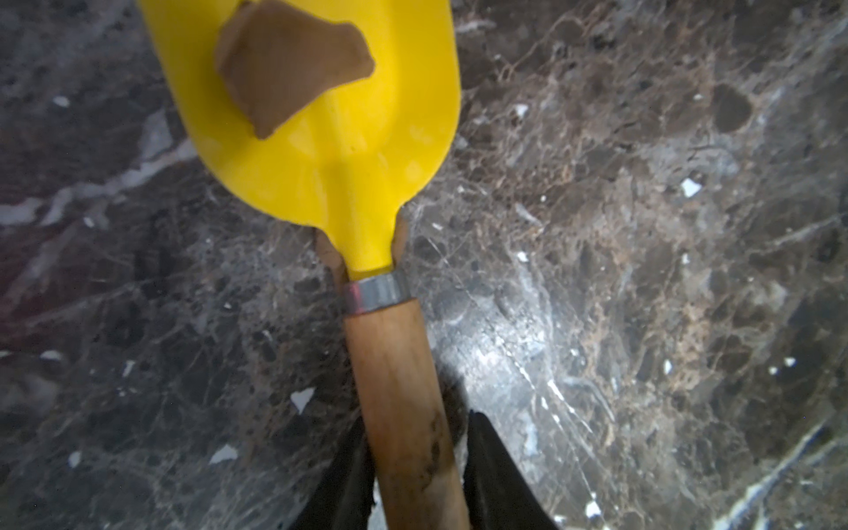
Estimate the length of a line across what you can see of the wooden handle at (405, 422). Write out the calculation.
Actual span ~ 2.1 cm
Edges: (367, 431), (444, 413)
Span in the image = sqrt((444 - 367)**2 + (431 - 413)**2) = 79 px
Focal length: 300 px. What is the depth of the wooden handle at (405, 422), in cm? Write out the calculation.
Distance from the camera = focal length * actual span / span in the image = 300 * 2.1 / 79 = 8.0 cm
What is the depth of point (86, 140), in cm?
8.4
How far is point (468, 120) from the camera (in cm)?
9.6
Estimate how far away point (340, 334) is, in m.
0.095
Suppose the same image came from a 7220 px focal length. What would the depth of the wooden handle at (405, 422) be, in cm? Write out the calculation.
Distance from the camera = focal length * actual span / span in the image = 7220 * 2.1 / 79 = 191.9 cm
